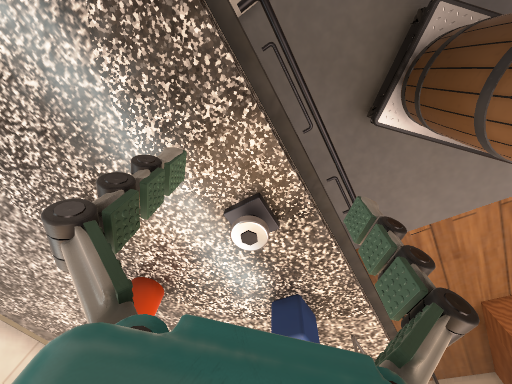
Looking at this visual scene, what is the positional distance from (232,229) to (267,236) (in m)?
0.053

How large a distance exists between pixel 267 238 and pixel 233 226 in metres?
0.054

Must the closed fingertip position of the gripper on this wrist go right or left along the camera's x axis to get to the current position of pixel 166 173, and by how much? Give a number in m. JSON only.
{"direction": "left", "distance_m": 0.060}

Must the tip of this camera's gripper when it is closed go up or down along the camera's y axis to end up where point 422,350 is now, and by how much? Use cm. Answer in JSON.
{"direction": "down", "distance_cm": 4.9}

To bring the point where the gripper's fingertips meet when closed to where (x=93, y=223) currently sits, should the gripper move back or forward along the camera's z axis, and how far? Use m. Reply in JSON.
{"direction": "back", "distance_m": 0.076}

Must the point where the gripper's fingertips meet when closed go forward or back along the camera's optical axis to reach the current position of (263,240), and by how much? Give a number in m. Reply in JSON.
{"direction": "forward", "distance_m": 0.179}

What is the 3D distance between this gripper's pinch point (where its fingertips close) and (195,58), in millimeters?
216

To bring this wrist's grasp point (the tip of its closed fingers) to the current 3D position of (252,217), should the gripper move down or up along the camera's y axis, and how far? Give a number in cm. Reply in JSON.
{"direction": "down", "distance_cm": 4.1}

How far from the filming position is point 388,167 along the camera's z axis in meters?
1.266

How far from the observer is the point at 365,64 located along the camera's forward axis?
3.378 ft

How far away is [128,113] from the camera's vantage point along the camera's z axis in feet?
1.006

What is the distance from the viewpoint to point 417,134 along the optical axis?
1.014 m

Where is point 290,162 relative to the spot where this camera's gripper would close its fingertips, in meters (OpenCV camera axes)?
(0.043, -0.041, 0.179)

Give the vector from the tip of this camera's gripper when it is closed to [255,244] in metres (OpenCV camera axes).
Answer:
(-0.010, 0.084, 0.184)

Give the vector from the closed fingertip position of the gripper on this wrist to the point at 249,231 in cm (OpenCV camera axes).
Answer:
(-1.9, 6.1, 17.0)

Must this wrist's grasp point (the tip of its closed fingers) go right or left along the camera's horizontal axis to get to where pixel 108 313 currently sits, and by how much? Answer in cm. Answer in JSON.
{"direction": "left", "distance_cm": 4.8}

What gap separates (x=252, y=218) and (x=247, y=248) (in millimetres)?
54

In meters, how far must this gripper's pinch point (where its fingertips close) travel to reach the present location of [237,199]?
0.218

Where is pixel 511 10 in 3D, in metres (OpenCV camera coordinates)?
(1.057, -0.751, 0.900)

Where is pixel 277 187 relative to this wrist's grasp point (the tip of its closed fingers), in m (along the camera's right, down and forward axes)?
(0.025, -0.004, 0.197)
